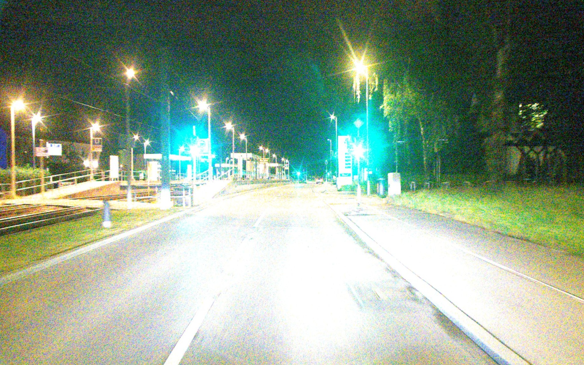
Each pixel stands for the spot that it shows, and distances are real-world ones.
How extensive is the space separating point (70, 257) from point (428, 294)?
19.7ft

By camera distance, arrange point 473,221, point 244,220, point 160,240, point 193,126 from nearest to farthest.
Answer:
1. point 160,240
2. point 473,221
3. point 244,220
4. point 193,126

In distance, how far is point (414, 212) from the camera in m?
18.0

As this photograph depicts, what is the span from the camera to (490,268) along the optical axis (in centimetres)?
792

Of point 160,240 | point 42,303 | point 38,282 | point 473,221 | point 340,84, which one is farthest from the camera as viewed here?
point 340,84

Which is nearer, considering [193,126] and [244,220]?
[244,220]

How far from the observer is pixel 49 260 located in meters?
8.38

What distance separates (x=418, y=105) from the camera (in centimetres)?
3198

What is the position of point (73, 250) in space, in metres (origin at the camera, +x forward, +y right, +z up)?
(9.35, -3.82, -1.13)

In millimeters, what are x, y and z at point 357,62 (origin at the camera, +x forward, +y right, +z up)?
(35506, 4444, 7743)

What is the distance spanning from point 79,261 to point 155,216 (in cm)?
744

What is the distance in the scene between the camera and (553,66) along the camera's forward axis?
20867mm

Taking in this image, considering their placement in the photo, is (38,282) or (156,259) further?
(156,259)

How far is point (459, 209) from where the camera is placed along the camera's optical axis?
15981 millimetres

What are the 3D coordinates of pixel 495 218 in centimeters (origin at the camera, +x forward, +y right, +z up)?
(1282, 497, -83)

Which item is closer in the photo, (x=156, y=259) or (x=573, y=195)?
(x=156, y=259)

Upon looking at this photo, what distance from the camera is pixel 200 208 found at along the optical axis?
21.9 meters

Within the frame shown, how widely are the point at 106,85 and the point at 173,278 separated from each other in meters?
14.0

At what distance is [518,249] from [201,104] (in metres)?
23.6

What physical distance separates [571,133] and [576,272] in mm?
16446

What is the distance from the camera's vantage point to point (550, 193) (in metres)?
13.2

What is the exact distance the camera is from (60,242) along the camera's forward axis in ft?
34.5

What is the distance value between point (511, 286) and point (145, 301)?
453 centimetres
